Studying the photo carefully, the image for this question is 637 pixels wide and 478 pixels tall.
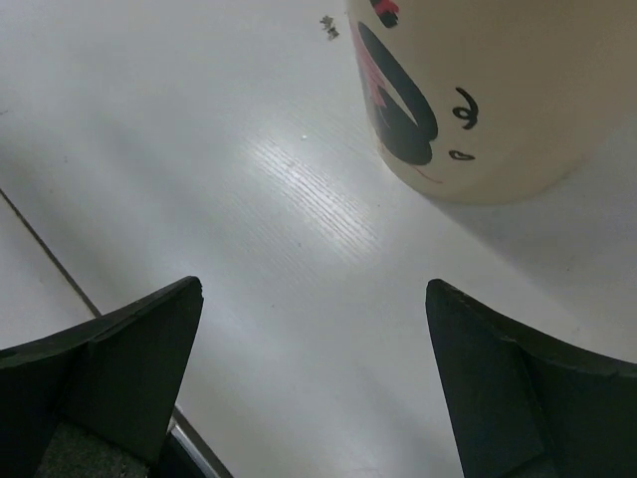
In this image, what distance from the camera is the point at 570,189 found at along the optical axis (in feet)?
1.09

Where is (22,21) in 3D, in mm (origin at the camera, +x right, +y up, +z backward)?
(-400, 281, -508)

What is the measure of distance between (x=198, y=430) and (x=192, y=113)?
0.33 meters

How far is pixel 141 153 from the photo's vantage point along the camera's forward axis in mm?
433

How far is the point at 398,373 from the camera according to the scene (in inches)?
13.23

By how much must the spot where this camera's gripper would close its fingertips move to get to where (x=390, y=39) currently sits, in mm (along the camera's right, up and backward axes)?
(35, 110, -31)

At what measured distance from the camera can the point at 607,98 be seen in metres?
0.18

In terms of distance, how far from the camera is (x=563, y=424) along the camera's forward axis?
6.3cm

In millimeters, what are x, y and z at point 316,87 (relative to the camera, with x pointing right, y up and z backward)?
(-12, 153, -400)

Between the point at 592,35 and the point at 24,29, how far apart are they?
64.4 cm

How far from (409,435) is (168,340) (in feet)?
0.90

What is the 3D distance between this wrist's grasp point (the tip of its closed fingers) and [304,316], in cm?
22.1

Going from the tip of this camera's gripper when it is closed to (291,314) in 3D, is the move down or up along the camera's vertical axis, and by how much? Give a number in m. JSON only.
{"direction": "down", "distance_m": 0.054}

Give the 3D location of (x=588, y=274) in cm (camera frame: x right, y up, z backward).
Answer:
(21.5, -3.1, -31.8)

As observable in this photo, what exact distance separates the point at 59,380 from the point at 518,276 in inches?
13.10

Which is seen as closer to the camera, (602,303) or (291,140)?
(602,303)

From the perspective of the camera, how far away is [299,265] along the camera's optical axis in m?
0.37

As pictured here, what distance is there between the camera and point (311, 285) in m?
0.37

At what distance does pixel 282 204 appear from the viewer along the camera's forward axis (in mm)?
386

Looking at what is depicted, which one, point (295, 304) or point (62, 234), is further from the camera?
point (62, 234)

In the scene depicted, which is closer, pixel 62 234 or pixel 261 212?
pixel 261 212

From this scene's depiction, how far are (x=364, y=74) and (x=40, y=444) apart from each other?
244mm

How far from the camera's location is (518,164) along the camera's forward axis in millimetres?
239

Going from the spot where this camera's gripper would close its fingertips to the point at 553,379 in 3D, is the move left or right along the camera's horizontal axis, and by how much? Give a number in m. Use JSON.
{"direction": "right", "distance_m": 0.044}

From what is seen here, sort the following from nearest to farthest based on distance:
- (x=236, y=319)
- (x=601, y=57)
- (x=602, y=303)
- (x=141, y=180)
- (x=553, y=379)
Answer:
(x=553, y=379), (x=601, y=57), (x=602, y=303), (x=236, y=319), (x=141, y=180)

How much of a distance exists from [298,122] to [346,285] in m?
0.17

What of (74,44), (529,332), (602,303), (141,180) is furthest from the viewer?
(74,44)
